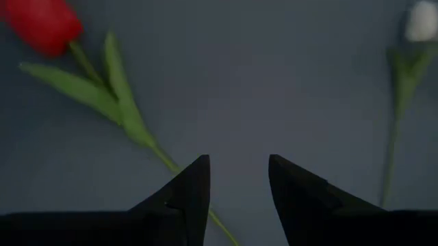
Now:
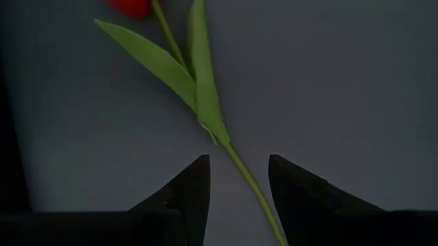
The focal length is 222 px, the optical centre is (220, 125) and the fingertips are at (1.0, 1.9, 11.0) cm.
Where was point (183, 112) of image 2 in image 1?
[107, 124]
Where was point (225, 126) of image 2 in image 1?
[150, 133]
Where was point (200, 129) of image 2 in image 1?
[128, 137]
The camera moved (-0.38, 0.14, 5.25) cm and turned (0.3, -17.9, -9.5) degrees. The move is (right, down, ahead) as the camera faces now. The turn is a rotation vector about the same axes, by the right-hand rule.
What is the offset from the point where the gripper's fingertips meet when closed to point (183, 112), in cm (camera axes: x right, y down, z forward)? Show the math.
In image 1: (107, 124)
Lens distortion: small
Without the rotation = (107, 124) rotated by (-0.3, 17.9, 9.5) degrees = (186, 114)
Parallax in x = 186 - 183 = 3 px, too small to triangulate
Depth by eye ≈ 15.8 cm
Right of the camera = (x - centre x) × depth / focal length = (183 - 220) × 15.8 / 222 = -2.6 cm
Down from the camera = (y - centre y) × depth / focal length = (112 - 125) × 15.8 / 222 = -0.9 cm
Offset = (right, down, depth) - fingertips = (-2.6, -0.9, 15.8) - (1.0, 1.9, 11.0) = (-3.6, -2.8, 4.8) cm
Is that point where the fingertips would close? no
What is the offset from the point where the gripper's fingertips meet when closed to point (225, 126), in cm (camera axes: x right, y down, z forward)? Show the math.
In image 1: (150, 133)
Lens distortion: small
Without the rotation = (150, 133) rotated by (-0.3, 17.9, 9.5) degrees = (221, 128)
Parallax in x = 221 - 225 = -4 px, too small to triangulate
Depth by eye ≈ 16.0 cm
Right of the camera = (x - centre x) × depth / focal length = (225 - 220) × 16.0 / 222 = 0.4 cm
Down from the camera = (y - centre y) × depth / focal length = (126 - 125) × 16.0 / 222 = 0.1 cm
Offset = (right, down, depth) - fingertips = (0.4, 0.1, 16.0) - (1.0, 1.9, 11.0) = (-0.6, -1.8, 5.0) cm
Is that point where the fingertips would close? no
